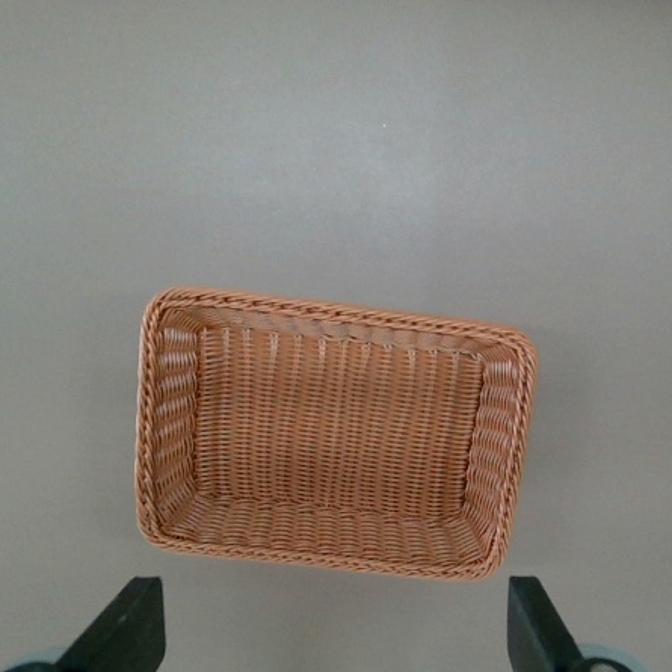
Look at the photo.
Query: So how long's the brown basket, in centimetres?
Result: About 34.1 centimeters
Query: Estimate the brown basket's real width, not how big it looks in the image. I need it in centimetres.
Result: About 23.9 centimeters
